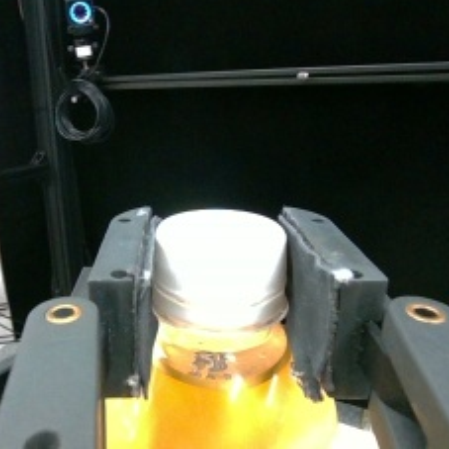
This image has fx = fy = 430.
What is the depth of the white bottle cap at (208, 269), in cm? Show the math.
Actual size ≈ 2.5 cm
Edge pixels: (155, 269), (285, 269)
Size in pixels = 285 − 155 = 130 px
Distance = focal length × actual size ÷ size in pixels = 430 × 2.5 ÷ 130 = 8.3 cm
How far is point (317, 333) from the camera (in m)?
0.077
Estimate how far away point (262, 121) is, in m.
1.081
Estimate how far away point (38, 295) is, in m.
1.456
